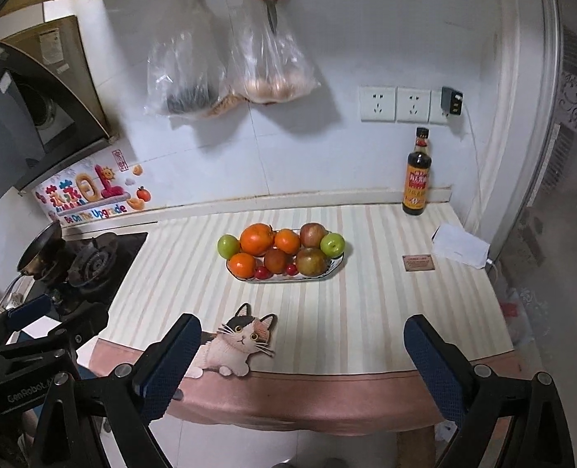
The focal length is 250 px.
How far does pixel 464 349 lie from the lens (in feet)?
1.172

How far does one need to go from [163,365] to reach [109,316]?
66.8 cm

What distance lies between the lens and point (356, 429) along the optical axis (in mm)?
354

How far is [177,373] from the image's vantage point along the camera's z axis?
0.279 feet

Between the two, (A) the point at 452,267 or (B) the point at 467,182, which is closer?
(A) the point at 452,267

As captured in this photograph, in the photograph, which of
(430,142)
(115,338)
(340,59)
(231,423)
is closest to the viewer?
(231,423)

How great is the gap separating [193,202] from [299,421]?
68.4 cm

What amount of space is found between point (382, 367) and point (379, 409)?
7.8 cm

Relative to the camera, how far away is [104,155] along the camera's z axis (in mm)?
656

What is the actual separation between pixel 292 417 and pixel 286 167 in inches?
22.96

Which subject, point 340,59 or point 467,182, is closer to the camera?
point 340,59

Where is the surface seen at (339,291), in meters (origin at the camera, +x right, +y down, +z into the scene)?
(0.106, 0.119, 0.514)

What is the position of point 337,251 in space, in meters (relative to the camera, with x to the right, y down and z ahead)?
(0.102, 0.035, 0.524)

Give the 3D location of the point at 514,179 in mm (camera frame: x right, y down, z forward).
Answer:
(554, -144, 434)

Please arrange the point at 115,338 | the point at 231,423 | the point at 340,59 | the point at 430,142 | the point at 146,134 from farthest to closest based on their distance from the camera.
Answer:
the point at 146,134 > the point at 430,142 > the point at 115,338 > the point at 340,59 > the point at 231,423

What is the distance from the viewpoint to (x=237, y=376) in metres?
0.408

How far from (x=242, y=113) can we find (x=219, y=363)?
56.0 cm

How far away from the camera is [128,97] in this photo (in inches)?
20.70

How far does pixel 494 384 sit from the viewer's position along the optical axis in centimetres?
5.1

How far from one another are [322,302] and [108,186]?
82.8 cm

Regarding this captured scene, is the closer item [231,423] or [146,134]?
[231,423]

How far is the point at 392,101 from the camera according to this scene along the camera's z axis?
0.502m

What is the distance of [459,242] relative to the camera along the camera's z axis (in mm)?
520
